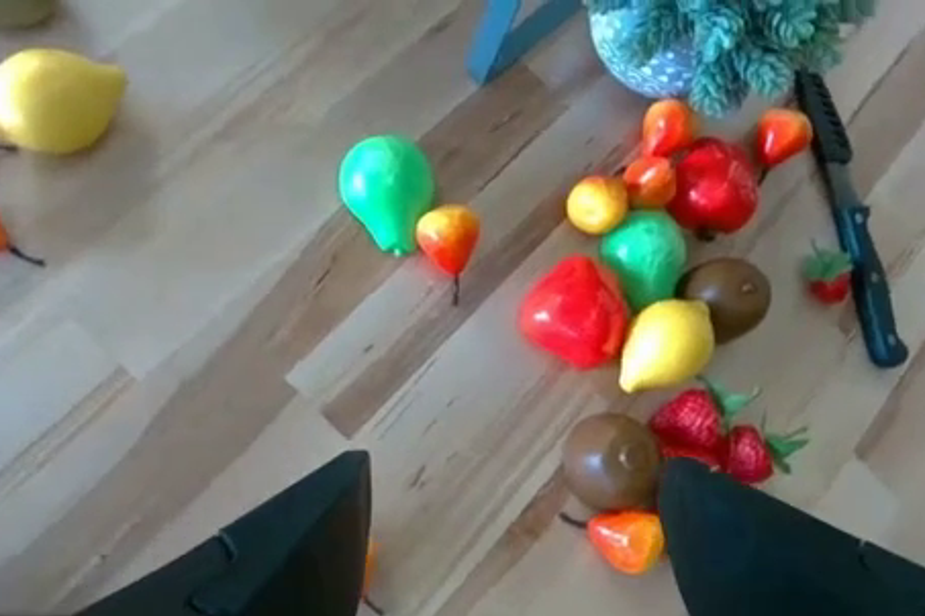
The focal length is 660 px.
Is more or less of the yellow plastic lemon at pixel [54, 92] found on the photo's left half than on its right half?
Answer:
more
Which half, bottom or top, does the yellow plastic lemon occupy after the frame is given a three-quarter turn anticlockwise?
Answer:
top
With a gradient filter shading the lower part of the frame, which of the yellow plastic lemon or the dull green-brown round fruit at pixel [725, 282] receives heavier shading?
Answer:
the dull green-brown round fruit
